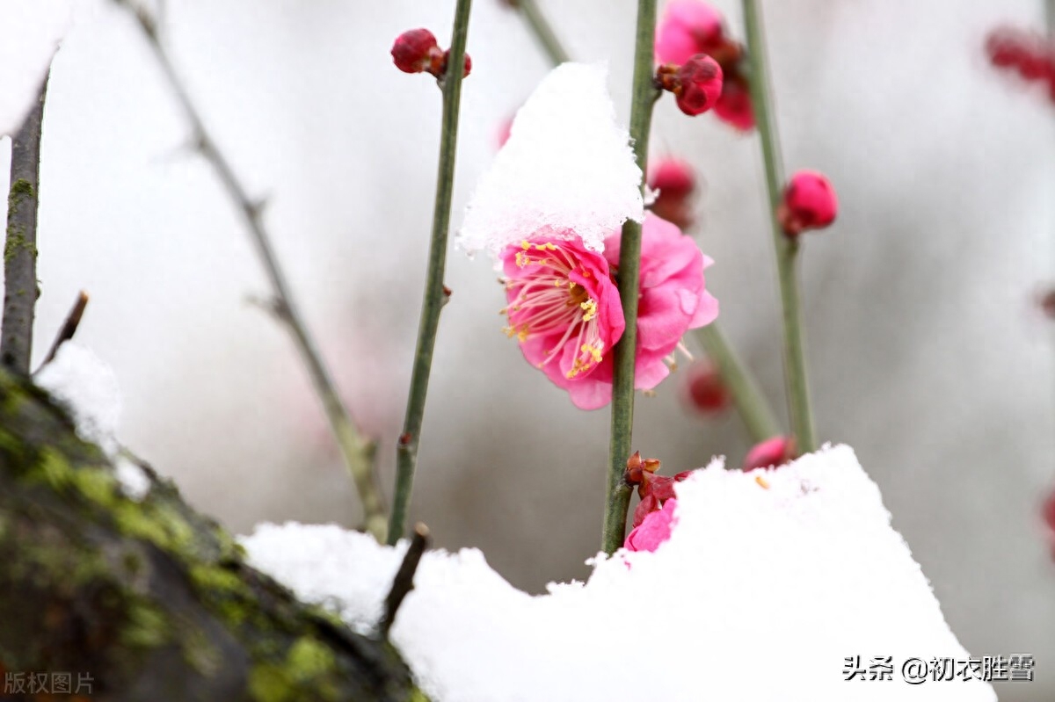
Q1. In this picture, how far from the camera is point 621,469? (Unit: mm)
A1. 185mm

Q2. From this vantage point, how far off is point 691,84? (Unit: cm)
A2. 20.0cm

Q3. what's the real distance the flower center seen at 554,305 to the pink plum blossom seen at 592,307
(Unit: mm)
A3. 24mm

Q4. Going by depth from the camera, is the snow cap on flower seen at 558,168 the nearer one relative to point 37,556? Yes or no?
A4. no

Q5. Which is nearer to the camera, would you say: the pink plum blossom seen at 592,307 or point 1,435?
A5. point 1,435

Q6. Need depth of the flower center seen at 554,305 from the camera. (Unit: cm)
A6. 21.7cm

